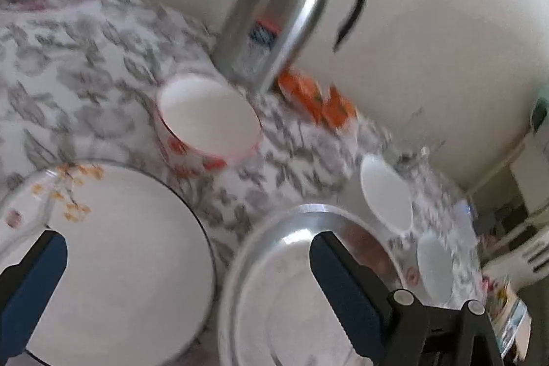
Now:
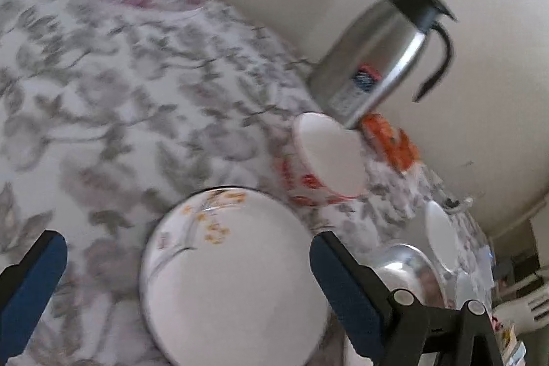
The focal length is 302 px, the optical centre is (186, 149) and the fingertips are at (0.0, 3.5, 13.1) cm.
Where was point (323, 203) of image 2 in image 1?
[203, 169]
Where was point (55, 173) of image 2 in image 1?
out of view
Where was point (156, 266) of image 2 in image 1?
[6, 245]
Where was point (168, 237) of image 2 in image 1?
[18, 216]
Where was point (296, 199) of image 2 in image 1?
[176, 169]
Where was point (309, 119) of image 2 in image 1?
[185, 83]
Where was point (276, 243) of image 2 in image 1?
[146, 217]
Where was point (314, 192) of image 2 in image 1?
[187, 158]
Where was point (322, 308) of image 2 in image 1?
[206, 285]
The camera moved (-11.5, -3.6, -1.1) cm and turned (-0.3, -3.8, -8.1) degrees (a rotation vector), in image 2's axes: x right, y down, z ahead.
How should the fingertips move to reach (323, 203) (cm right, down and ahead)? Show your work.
Same point in image 1: (203, 169)
Lens distortion: too large to triangulate
Depth by eye ≈ 29.8 cm
Right of the camera ≈ 14.8 cm
Down from the camera ≈ 5.8 cm
Offset = (right, down, depth) - fingertips = (14.8, 5.8, 29.8) - (0.0, 3.5, 13.1) = (14.8, 2.3, 16.7) cm
Is that point where the fingertips would close? no
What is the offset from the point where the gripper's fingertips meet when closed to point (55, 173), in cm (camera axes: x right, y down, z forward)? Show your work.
Same point in image 1: out of view, so can't triangulate
Depth by eye ≈ 24.9 cm
Right of the camera ≈ -11.6 cm
Down from the camera ≈ 2.1 cm
Offset = (right, down, depth) - fingertips = (-11.6, 2.1, 24.9) - (0.0, 3.5, 13.1) = (-11.6, -1.4, 11.8) cm
Is that point where the fingertips would close? no
